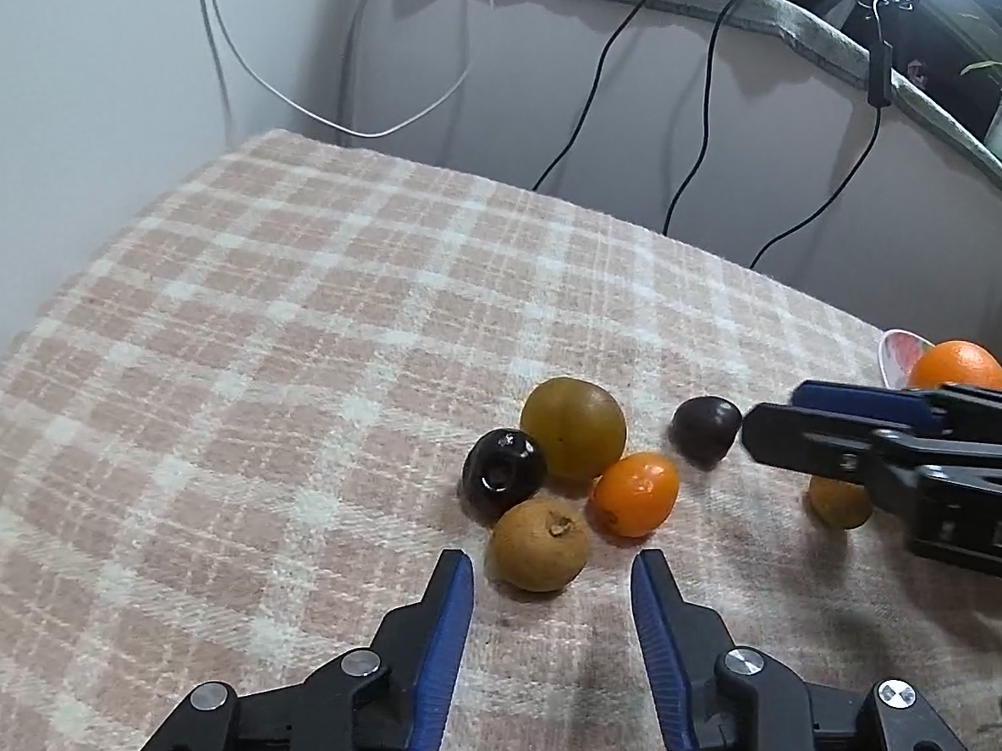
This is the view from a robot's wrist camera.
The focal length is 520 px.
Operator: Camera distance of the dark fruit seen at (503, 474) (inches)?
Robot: approximately 5.6 inches
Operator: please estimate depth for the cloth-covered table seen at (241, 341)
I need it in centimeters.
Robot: approximately 16.1 centimeters
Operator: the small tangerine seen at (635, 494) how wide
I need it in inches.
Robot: approximately 1.2 inches
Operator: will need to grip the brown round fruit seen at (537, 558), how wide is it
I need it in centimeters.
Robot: approximately 2.6 centimeters
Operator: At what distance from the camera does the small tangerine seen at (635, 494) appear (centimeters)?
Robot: approximately 15.2 centimeters
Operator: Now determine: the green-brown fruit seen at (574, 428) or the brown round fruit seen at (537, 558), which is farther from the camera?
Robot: the green-brown fruit
